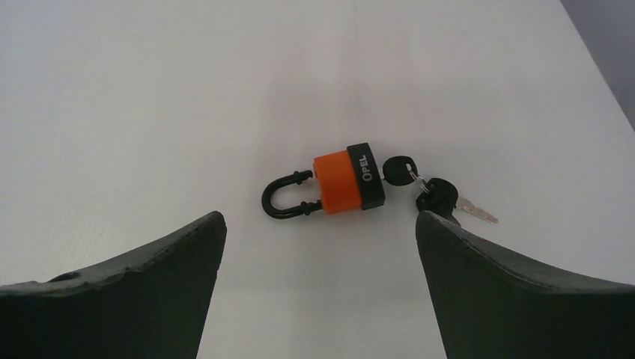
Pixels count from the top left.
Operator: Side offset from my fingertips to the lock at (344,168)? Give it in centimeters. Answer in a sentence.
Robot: With respect to the gripper tips, the lateral displacement of the lock at (344,168) is 1.8 centimeters right.
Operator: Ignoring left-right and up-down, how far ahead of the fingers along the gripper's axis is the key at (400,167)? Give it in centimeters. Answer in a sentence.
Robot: Along the gripper's pointing direction, the key at (400,167) lies ahead of the fingertips by 7.2 centimeters.
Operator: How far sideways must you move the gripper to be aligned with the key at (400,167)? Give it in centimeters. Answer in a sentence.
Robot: The sideways correction needed to align the end effector with the key at (400,167) is 5.8 centimeters right.
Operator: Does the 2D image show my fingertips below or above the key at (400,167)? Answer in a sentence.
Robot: The fingertips appear below the key at (400,167) in the 2D image.
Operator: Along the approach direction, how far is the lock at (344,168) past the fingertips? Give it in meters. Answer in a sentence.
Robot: Measured along the approach axis, the fingertips are short of the lock at (344,168) by 0.067 meters.
